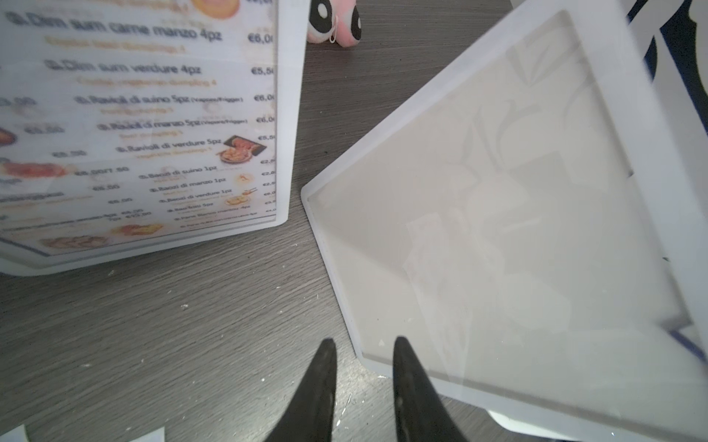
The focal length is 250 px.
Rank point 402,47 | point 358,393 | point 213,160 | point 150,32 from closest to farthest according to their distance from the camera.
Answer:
point 150,32
point 213,160
point 358,393
point 402,47

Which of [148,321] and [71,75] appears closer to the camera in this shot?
[71,75]

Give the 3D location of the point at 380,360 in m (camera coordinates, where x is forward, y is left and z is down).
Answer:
(0.206, -0.016, 0.116)

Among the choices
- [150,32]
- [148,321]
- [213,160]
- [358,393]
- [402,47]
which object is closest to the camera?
[150,32]

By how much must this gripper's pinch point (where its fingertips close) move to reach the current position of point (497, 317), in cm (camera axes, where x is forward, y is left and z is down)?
(3.3, -7.1, 0.1)

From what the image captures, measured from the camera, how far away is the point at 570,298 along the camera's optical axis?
104mm

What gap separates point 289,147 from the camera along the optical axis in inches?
5.59

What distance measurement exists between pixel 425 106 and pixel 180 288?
213mm

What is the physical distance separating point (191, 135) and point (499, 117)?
13.9 cm

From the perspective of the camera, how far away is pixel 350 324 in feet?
0.742

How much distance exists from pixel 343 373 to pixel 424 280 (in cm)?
13.0

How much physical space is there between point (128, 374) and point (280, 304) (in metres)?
0.106

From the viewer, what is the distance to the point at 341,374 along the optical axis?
0.736ft

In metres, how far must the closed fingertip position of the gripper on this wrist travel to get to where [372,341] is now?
0.125

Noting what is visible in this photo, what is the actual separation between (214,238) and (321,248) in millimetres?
89

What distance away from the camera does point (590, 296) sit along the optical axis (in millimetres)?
99

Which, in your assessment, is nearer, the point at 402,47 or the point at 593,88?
the point at 593,88

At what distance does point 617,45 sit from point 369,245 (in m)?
0.151

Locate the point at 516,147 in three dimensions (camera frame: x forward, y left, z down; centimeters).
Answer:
(10.6, -6.7, -2.6)

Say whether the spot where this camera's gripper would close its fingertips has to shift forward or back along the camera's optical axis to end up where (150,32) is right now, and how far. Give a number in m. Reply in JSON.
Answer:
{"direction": "back", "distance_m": 0.018}

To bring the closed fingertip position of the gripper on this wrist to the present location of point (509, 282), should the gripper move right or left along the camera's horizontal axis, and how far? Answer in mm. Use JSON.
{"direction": "right", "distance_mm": 72}

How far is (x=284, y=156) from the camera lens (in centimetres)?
14.6

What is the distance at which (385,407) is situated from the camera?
0.234 meters

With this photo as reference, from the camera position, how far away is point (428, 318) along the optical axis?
0.533 feet

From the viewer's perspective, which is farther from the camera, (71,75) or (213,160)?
(213,160)

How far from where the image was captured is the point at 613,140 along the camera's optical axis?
0.276ft

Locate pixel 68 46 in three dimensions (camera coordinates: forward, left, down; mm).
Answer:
(73, 87, -46)
